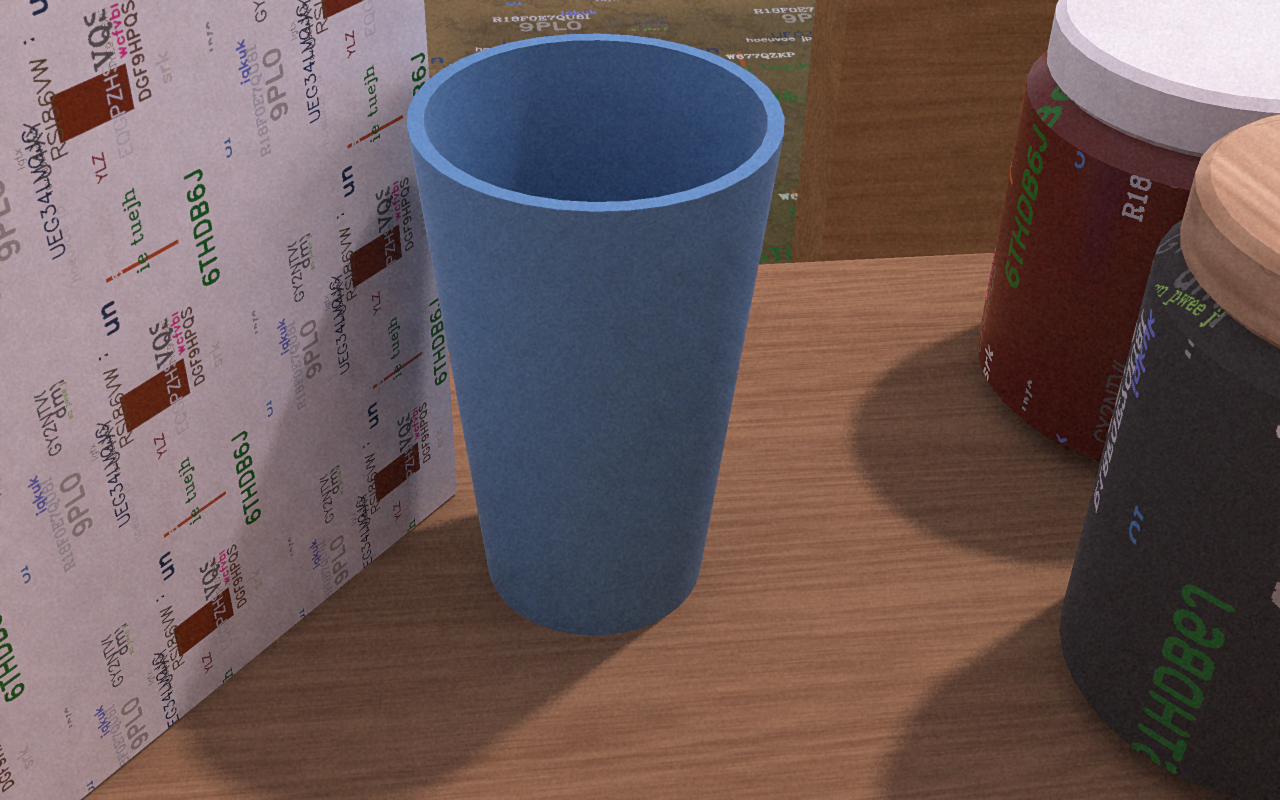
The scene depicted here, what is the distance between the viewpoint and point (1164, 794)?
300 millimetres

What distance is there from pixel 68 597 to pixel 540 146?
0.408ft

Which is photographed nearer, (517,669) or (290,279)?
(290,279)

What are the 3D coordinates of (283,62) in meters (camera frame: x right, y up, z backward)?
(-0.061, 0.057, -0.265)

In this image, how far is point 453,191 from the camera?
0.864ft

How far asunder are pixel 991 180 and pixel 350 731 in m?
1.042

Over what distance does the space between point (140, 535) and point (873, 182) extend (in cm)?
102.8

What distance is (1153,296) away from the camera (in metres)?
0.270

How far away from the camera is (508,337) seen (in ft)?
0.911

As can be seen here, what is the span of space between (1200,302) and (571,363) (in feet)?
0.351

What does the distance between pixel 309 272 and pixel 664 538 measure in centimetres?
8.8

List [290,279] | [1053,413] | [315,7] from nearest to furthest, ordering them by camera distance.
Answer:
[315,7]
[290,279]
[1053,413]

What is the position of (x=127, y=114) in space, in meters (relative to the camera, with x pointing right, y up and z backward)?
(-0.079, 0.044, -0.242)

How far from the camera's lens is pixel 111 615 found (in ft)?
0.921

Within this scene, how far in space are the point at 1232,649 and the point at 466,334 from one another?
0.147m

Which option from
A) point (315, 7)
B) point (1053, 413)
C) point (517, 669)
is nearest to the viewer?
point (315, 7)

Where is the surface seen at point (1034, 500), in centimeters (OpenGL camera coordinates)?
(9.3, -2.4, -36.7)

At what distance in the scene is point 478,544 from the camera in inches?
13.81

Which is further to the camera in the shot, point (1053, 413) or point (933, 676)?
point (1053, 413)

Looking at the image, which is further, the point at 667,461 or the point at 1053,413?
the point at 1053,413

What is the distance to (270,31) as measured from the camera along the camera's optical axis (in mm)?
260

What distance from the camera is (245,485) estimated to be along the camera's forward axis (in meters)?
0.299

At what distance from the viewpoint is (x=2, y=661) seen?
0.263 metres
